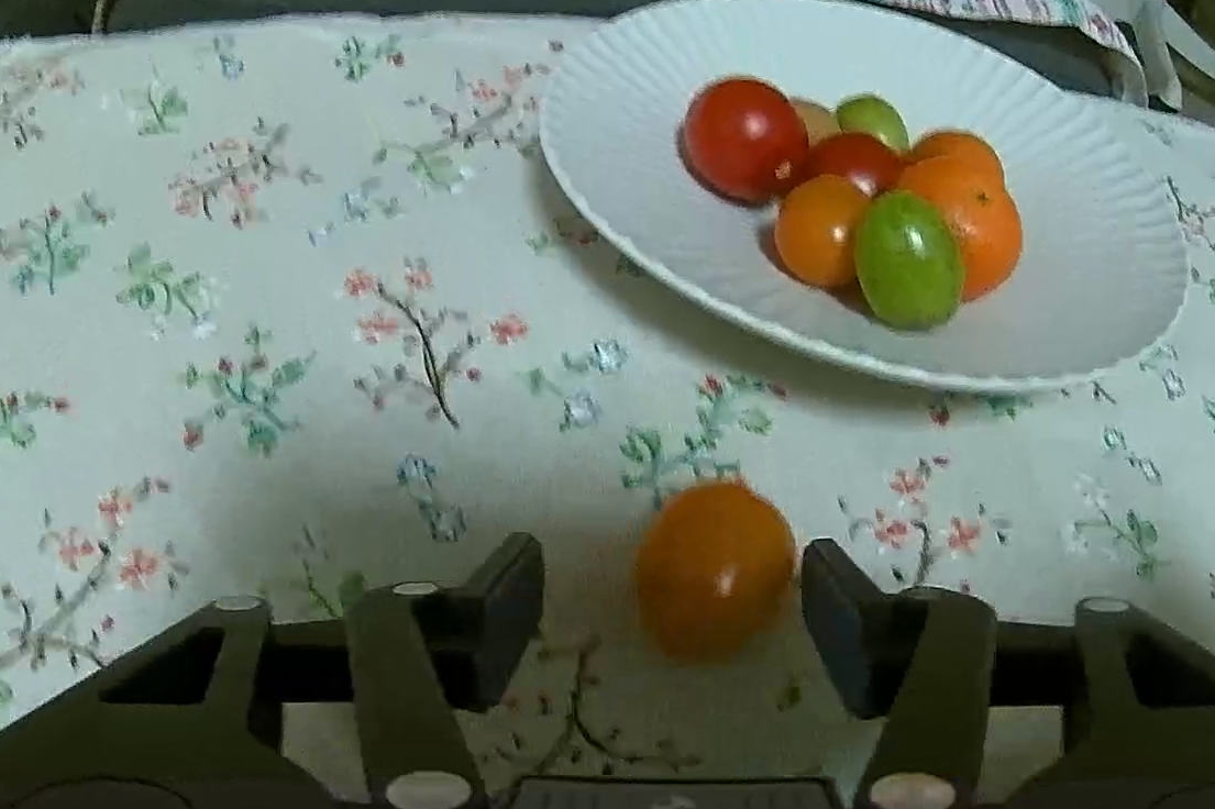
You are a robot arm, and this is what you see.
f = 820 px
Question: To drag a selection box from the center of the green fruit located at <906, 252> to the center of the red tomato located at <741, 128> in top-origin pixel coordinates, would the y displacement be negative or positive?
Answer: negative

Question: Would shoving the green fruit located at <906, 252> rightward bring it closer to the middle of the picture?
Answer: no

